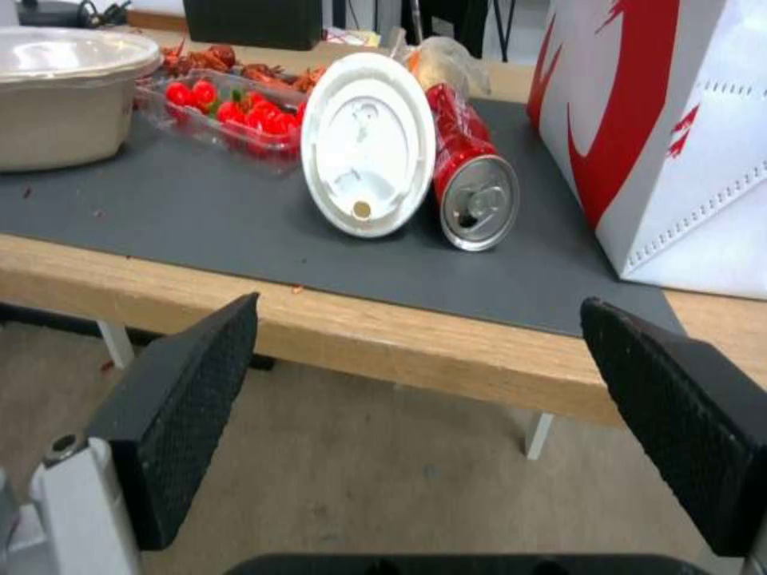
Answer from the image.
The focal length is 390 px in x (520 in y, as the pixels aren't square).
the can located at (475, 182) width, estimated: 4.5 cm
the can located at (475, 182) overall length: 12.9 cm
the can located at (475, 182) observed depth: 25.3 cm
the takeout bag located at (648, 102) depth estimate: 23.1 cm
